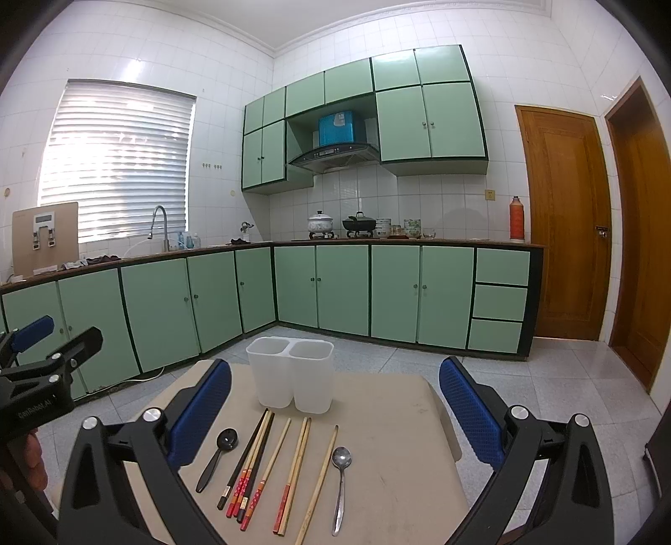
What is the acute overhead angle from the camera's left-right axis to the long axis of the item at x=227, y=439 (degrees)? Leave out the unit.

85

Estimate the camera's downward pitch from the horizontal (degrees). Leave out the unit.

8

